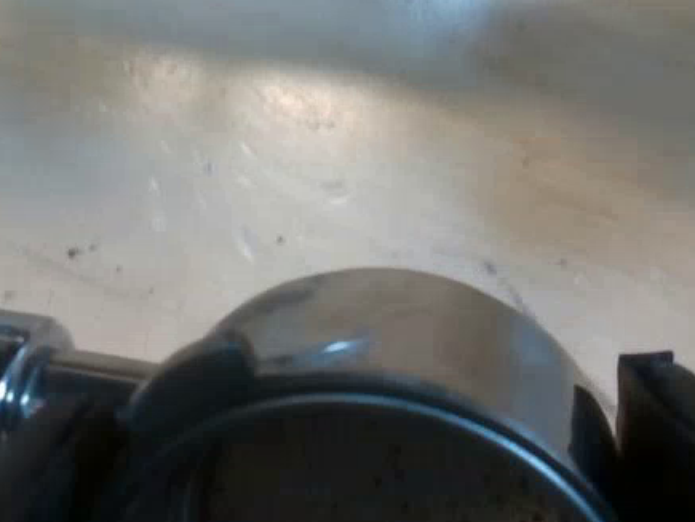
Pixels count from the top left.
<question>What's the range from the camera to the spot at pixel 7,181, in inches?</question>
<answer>10.3 in</answer>
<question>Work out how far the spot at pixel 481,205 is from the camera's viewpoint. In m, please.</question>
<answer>0.226 m</answer>
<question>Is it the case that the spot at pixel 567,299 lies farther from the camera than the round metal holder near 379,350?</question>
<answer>yep</answer>
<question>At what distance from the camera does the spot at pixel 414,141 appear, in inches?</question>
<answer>8.9 in</answer>
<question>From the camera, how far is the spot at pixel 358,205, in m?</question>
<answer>0.235 m</answer>
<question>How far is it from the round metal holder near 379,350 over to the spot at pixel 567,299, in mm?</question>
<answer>140 mm</answer>
